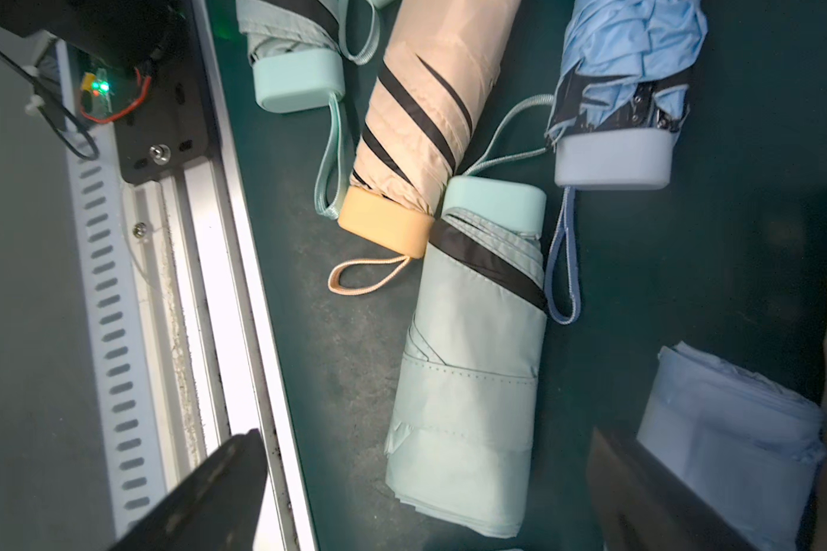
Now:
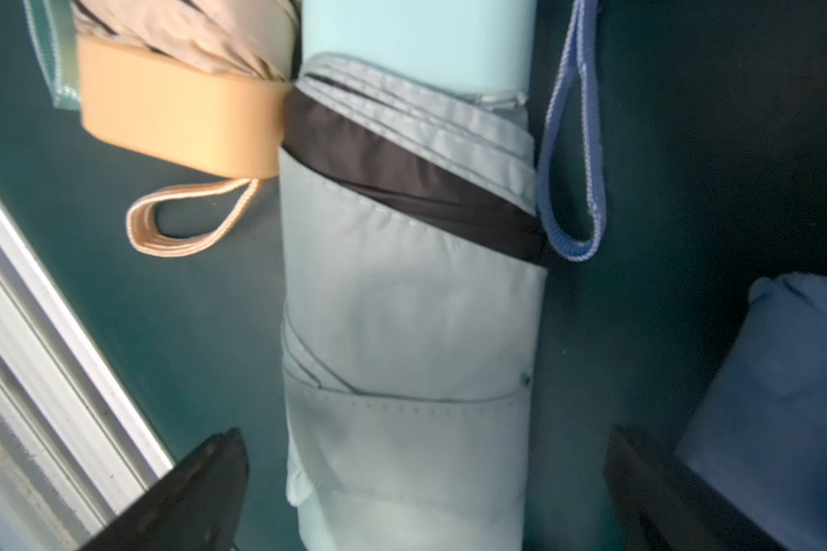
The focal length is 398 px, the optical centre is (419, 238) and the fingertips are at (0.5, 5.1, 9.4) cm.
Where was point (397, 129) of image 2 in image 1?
[483, 240]
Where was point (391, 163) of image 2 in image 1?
[479, 253]
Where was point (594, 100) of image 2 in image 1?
[572, 244]
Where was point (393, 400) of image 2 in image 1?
[465, 370]
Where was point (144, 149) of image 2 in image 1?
[368, 237]
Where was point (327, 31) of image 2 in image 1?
[457, 199]
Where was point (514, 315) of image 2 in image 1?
[529, 331]
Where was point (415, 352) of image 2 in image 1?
[480, 345]
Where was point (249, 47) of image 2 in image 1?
[425, 201]
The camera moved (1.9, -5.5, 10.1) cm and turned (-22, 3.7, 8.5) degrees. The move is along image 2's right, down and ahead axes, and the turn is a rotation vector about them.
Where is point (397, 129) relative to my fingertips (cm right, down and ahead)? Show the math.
Same point in image 1: (483, 240)
Lens distortion: small, but non-square pixels can throw off triangulation
Estimated depth ≈ 7.8 cm
Right of the camera = (x − centre x) × depth / focal length = (397 − 419) × 7.8 / 398 = -0.4 cm
Down from the camera = (y − centre y) × depth / focal length = (129 − 238) × 7.8 / 398 = -2.1 cm
Offset = (right, down, depth) − fingertips = (-0.4, -2.1, 7.8) − (0.5, 5.1, 9.4) = (-0.9, -7.2, -1.6) cm
Between the fingers? no
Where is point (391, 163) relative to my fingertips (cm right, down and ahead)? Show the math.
Same point in image 1: (479, 253)
Lens distortion: small
Corrected for the turn = (479, 253) rotated by (22, -3.7, -8.5) degrees = (446, 87)
Shift in y = 87 − 163 = -76 px
Pixels from centre = 87 − 238 = -151 px
Depth = (focal length × move down − pixels from centre × move ahead) / shift = (398 × (-5.5) − (-151) × 10.1) / (-76) = (-2189 − (-1525.1)) / (-76) = -663.9 / (-76) = 8.7 cm
Right of the camera = (x − centre x) × depth / focal length = (391 − 419) × 8.7 / 398 = -0.6 cm
Down from the camera = (y − centre y) × depth / focal length = (163 − 238) × 8.7 / 398 = -1.6 cm
Offset = (right, down, depth) − fingertips = (-0.6, -1.6, 8.7) − (0.5, 5.1, 9.4) = (-1.1, -6.7, -0.7) cm
Between the fingers? no
